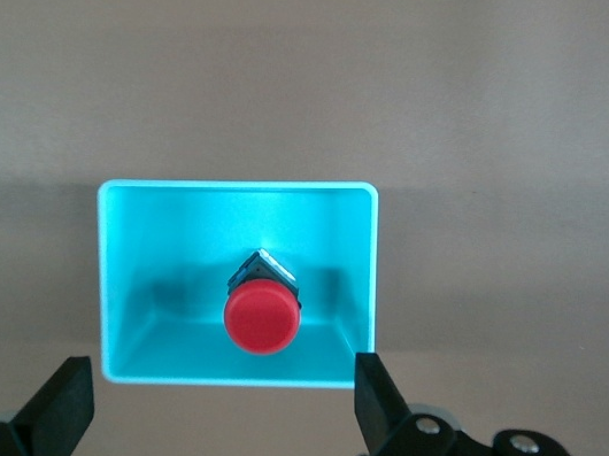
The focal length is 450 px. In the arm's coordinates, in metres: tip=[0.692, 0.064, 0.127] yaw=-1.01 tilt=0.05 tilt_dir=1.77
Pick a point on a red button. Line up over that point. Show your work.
Red button: pixel (261, 316)
Where the gripper would land: (238, 313)
Gap right in the image ≈ 0.011 m
Gap up in the image ≈ -0.002 m
Image right, in the arm's axes = (cos(yaw), sin(yaw)) = (cos(-1.01), sin(-1.01)) = (0.532, -0.847)
Image up, in the arm's axes = (-sin(yaw), cos(yaw)) = (0.847, 0.532)
Move = gap right × image right + gap up × image up = 0.011 × (0.532, -0.847) + (-0.002) × (0.847, 0.532) = (0.004, -0.010) m
Target = tip + move = (0.692, 0.064) + (0.004, -0.010) = (0.696, 0.054) m
Length of the move = √(0.004² + (-0.010)²) = 0.011 m
Lined up already (within 0.02 m)? 0.011 < 0.02, so yes
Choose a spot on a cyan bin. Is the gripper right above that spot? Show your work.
Cyan bin: pixel (118, 273)
Where the gripper would land: (238, 313)
Gap right in the image ≈ -0.069 m
Gap up in the image ≈ 0.015 m
Image right, in the arm's axes = (cos(yaw), sin(yaw)) = (cos(-1.01), sin(-1.01)) = (0.532, -0.847)
Image up, in the arm's axes = (-sin(yaw), cos(yaw)) = (0.847, 0.532)
Move = gap right × image right + gap up × image up = -0.069 × (0.532, -0.847) + 0.015 × (0.847, 0.532) = (-0.024, 0.066) m
Target = tip + move = (0.692, 0.064) + (-0.024, 0.066) = (0.668, 0.130) m
Length of the move = √((-0.024)² + 0.066²) = 0.070 m
Lined up (within 0.02 m)? 0.070 ≥ 0.02, so no
